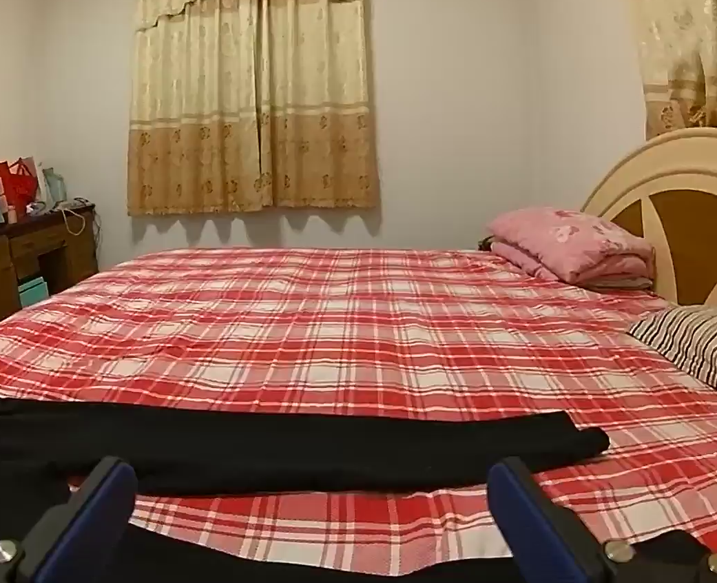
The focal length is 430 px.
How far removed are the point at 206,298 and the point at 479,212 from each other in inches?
82.85

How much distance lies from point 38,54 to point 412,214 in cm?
309.0

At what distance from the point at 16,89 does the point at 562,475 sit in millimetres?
3522

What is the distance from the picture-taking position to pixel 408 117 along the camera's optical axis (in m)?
2.46

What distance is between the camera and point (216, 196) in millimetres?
2543

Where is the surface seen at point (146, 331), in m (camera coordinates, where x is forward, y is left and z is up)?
(0.697, 0.383, -0.067)

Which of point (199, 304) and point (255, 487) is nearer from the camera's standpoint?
point (255, 487)

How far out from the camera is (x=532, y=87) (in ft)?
7.53

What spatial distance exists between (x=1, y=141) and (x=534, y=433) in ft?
10.58

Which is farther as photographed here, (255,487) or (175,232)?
(175,232)

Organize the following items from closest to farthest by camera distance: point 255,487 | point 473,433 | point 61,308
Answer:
point 255,487, point 473,433, point 61,308

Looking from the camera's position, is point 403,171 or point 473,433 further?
point 403,171

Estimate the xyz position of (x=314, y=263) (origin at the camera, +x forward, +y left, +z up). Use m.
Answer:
(1.214, 0.126, 0.081)

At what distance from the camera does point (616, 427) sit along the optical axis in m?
0.41

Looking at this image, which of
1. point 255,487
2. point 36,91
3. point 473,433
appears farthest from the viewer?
point 36,91

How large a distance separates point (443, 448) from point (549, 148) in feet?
6.89

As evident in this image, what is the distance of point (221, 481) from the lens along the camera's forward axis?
325 mm

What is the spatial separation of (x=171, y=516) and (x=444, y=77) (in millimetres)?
2692

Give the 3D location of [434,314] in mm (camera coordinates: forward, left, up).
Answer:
(814, -147, -43)

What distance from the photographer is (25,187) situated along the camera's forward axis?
1.98 metres

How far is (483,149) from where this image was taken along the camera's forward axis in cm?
249.6

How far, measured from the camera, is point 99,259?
2.67 m

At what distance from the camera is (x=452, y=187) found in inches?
101.36
